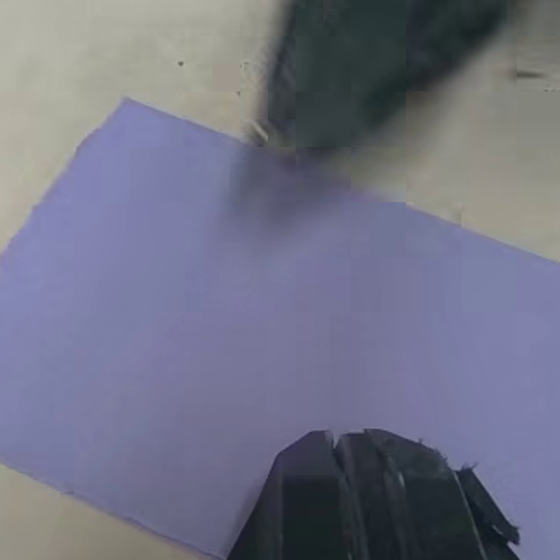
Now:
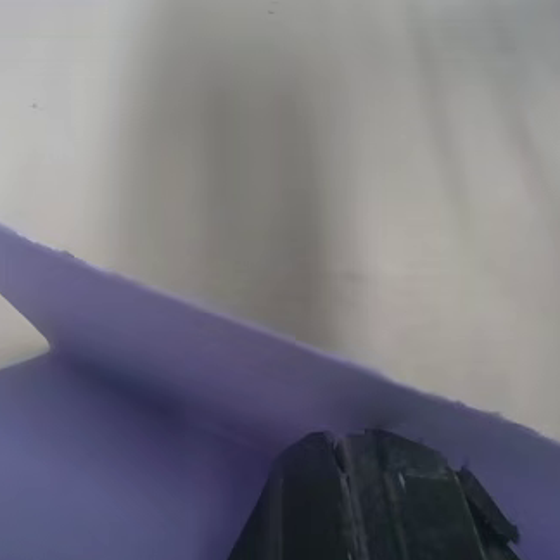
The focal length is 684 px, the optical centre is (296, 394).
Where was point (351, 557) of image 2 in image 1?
on the gripper
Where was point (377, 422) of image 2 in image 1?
moved
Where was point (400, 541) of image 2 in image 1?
on the gripper
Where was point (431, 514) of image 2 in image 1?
on the gripper
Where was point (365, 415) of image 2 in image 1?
moved
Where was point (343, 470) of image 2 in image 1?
on the gripper
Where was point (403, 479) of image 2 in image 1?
on the gripper
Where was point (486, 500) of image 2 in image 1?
on the gripper
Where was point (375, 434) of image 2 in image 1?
on the gripper
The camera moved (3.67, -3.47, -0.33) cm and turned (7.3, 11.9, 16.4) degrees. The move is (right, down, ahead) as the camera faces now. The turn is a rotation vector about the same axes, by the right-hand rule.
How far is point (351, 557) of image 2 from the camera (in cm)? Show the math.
Same point in image 1: it moves with the camera, so can't triangulate
Estimated depth ≈ 6.1 cm
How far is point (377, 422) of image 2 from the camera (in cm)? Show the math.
Same point in image 1: it moved, so can't triangulate
Estimated depth ≈ 8.8 cm
